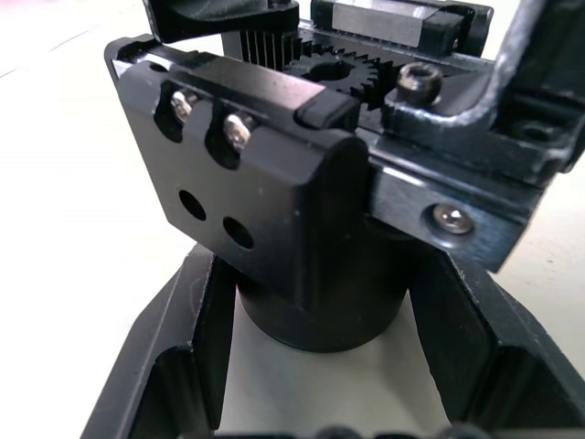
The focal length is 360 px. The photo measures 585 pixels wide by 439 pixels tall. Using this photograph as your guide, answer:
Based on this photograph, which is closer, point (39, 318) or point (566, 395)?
point (566, 395)

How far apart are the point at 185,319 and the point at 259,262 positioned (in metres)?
0.018

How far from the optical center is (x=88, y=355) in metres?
0.089

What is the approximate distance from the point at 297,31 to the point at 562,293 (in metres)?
0.097

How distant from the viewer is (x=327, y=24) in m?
0.072

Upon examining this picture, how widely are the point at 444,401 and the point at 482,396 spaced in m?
0.010

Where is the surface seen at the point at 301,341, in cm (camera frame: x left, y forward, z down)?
(-0.2, 8.3, 2.8)

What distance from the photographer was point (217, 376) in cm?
6.7

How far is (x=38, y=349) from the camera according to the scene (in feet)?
0.297

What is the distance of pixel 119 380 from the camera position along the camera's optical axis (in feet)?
0.175

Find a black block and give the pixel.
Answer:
(246, 173)

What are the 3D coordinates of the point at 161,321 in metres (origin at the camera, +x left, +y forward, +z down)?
(0.022, 0.061, 0.018)

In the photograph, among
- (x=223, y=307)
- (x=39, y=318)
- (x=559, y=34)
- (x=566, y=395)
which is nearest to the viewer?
(x=559, y=34)

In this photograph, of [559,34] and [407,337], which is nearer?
[559,34]

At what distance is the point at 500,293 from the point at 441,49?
0.145ft

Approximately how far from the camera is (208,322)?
0.063m

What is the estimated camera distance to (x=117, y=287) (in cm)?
10.3

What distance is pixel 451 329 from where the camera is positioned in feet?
0.219
